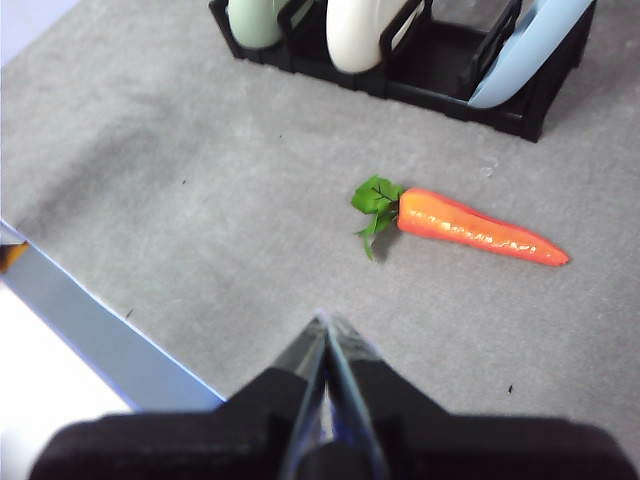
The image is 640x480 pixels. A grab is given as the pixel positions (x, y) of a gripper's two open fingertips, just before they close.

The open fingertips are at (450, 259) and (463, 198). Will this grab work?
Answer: Yes

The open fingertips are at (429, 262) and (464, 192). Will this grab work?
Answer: Yes

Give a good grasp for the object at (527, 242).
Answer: [[471, 260], [486, 211]]

